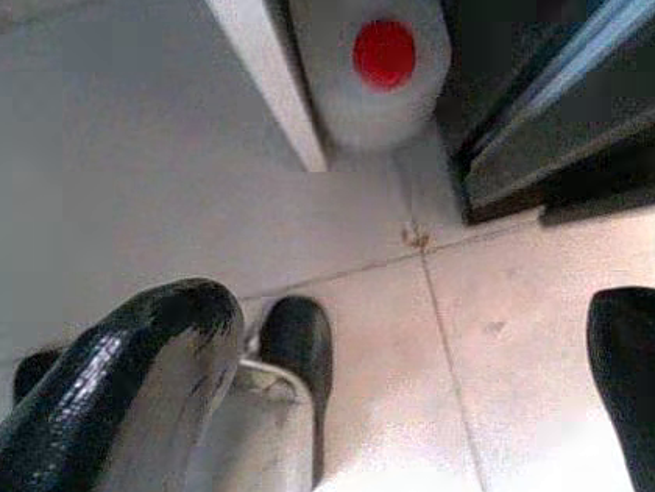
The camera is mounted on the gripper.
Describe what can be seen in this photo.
The camera looks down at a pale tiled floor, with a whitish container with a round red top standing next to a dark piece of furniture or equipment. A thin white upright piece is beside the container, and a small brownish bit lies near where the tile lines meet. Dark rounded gripper parts show along the lower part of the view.
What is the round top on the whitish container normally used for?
Closing the container
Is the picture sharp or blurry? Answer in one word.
Blurry
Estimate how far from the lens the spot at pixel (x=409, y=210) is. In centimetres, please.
62.8 cm
